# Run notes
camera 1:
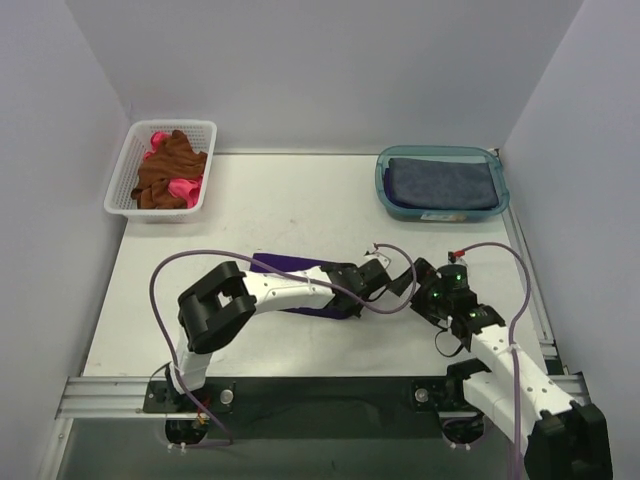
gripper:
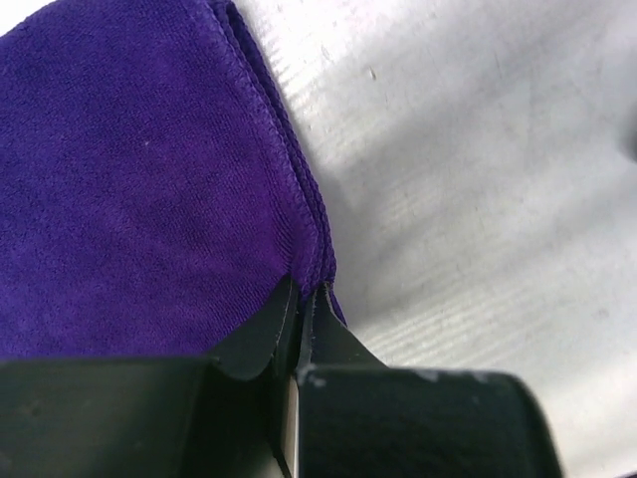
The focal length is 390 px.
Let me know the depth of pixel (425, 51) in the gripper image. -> About 127 mm
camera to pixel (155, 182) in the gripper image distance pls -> About 141 mm
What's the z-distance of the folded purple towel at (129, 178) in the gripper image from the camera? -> About 141 mm
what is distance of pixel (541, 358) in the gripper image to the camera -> About 167 mm
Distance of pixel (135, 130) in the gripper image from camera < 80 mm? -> Nope
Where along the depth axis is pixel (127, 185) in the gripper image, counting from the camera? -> About 142 mm
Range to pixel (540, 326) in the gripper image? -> About 161 mm
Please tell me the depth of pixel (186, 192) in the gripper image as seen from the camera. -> About 142 mm
